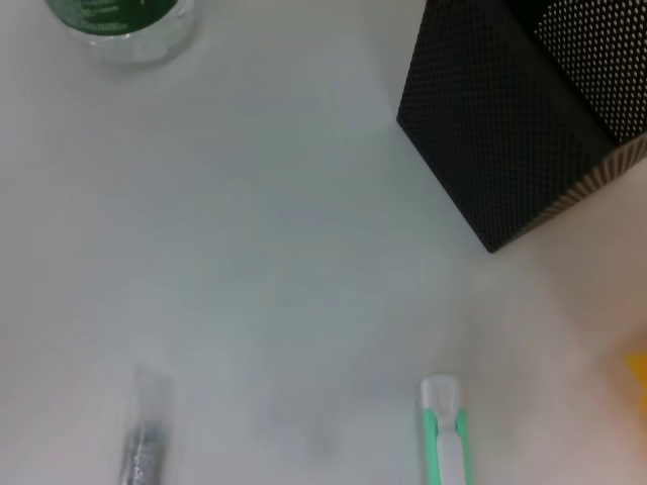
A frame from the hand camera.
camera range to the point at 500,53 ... 16.3 cm
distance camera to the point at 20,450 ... 22.8 cm
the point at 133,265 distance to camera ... 24.5 cm
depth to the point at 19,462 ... 22.7 cm
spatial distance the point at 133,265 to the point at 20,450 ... 7.8 cm
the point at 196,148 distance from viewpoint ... 25.7 cm
